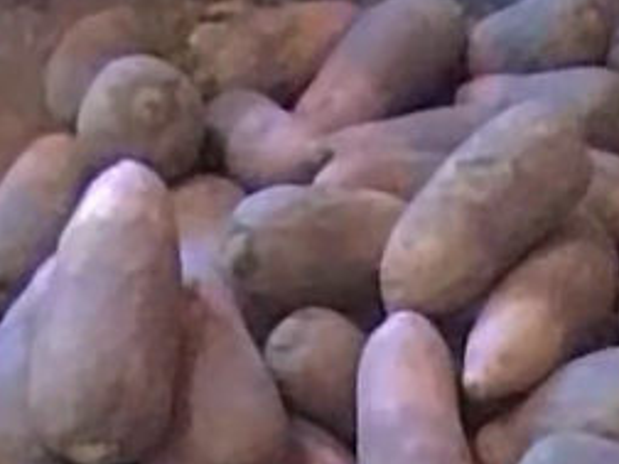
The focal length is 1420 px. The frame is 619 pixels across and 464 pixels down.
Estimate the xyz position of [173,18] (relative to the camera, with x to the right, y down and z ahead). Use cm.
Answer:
(-10.4, -16.8, 117.0)

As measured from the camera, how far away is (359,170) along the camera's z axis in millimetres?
921

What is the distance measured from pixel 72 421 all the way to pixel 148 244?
10.5 centimetres

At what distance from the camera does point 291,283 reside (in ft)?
2.820

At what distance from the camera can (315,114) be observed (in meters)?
1.051

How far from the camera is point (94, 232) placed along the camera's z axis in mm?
764

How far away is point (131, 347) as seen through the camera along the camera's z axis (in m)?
0.726

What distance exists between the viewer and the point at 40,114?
1.068 meters

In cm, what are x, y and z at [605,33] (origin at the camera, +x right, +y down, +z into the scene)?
(22.0, -14.9, 104.9)

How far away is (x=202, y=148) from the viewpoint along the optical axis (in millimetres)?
988

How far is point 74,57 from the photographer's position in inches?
41.10

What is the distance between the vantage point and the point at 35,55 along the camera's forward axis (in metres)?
1.158

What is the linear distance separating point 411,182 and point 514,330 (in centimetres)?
15.7

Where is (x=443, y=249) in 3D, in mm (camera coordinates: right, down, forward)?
(78, 10, 824)

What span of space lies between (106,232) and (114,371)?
0.275 feet
